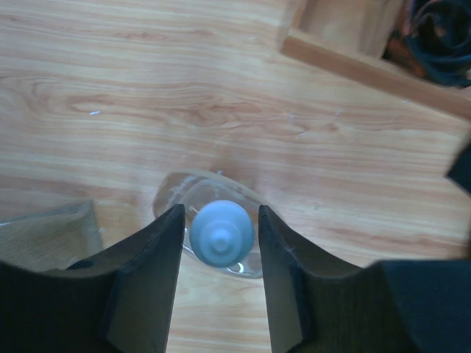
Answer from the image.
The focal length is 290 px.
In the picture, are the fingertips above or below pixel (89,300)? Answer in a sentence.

The fingertips appear above pixel (89,300) in the picture.

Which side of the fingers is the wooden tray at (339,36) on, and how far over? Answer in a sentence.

Measured left/right from the fingertips, the wooden tray sits 12.0 cm to the right.

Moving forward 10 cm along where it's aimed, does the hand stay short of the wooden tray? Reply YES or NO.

YES.

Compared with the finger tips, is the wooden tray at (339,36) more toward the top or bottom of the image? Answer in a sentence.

The wooden tray at (339,36) is nearer the top of the image than the finger tips.

